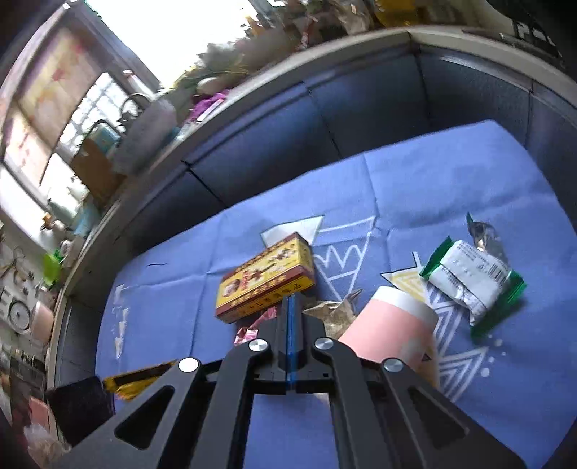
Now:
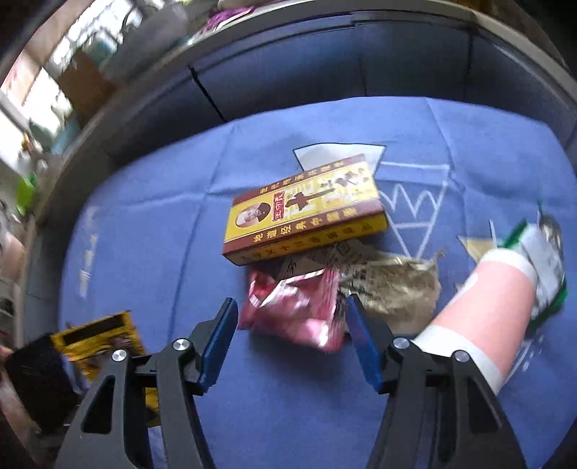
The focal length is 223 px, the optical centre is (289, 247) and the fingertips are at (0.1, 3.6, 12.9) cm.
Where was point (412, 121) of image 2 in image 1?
[347, 184]
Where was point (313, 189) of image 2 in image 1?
[264, 265]
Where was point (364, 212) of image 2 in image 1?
[290, 277]
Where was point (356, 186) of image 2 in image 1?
[288, 258]
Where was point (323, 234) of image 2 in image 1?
[270, 295]
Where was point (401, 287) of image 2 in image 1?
[328, 324]
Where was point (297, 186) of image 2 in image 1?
[256, 264]
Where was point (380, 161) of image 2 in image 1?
[318, 229]
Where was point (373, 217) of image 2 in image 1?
[297, 279]
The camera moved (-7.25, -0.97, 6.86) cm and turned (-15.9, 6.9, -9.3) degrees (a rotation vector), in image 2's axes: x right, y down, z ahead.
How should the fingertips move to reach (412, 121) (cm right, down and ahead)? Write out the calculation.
In image 1: (347, 184)
Lens distortion: too large to triangulate
Estimated depth: about 19.2 cm
Right of the camera: about 13.7 cm
Down from the camera: about -14.0 cm
Offset = (right, down, depth) - fingertips = (13.7, -14.0, 19.2) - (0.1, 3.6, 12.9) = (13.6, -17.6, 6.3) cm
Between the fingers? no
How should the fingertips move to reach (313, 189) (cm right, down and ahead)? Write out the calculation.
In image 1: (264, 265)
Lens distortion: small
Without the rotation = (264, 265) rotated by (15.9, -6.9, 9.3) degrees = (238, 196)
Parallax in x = 238 - 313 = -75 px
Pixels from centre = 238 - 289 = -51 px
Depth = (focal length * move right - pixels from centre * move ahead) / parallax = (223 * (-7.25) - (-51) * 6.86) / (-75) = (-1616.75 - (-349.86)) / (-75) = -1266.89 / (-75) = 16.9 cm
Right of the camera = (x - centre x) * depth / focal length = (313 - 289) * 16.9 / 223 = 1.8 cm
Down from the camera = (y - centre y) * depth / focal length = (189 - 247) * 16.9 / 223 = -4.4 cm
Offset = (right, down, depth) - fingertips = (1.8, -4.4, 16.9) - (0.1, 3.6, 12.9) = (1.7, -8.0, 4.0) cm
Between the fingers? no
